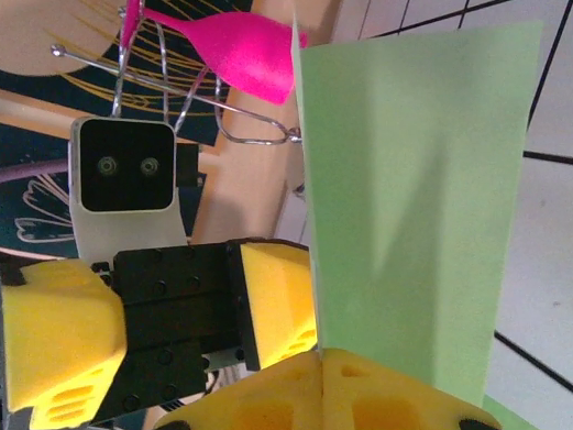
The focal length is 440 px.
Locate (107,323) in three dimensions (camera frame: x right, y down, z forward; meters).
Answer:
(-0.049, 0.030, 0.121)

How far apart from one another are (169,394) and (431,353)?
124 millimetres

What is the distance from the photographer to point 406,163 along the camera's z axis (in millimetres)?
92

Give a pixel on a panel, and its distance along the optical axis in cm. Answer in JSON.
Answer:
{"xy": [410, 197], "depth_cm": 9.5}

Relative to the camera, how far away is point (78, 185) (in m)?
0.196

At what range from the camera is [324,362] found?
0.268ft

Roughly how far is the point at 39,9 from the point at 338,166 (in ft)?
2.107

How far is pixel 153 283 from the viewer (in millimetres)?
195

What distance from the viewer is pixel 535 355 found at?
0.683 feet

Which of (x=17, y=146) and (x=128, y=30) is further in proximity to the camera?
(x=17, y=146)

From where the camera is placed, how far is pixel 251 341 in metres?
0.198

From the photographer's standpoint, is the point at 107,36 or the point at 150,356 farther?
the point at 107,36

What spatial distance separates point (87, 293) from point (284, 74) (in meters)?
0.350

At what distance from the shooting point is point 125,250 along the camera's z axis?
0.205 metres

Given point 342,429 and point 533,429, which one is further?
point 533,429

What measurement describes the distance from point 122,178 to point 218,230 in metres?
0.506

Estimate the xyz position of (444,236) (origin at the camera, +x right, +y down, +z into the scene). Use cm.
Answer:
(3.7, 0.5, 9.9)

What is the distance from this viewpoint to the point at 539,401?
201 mm
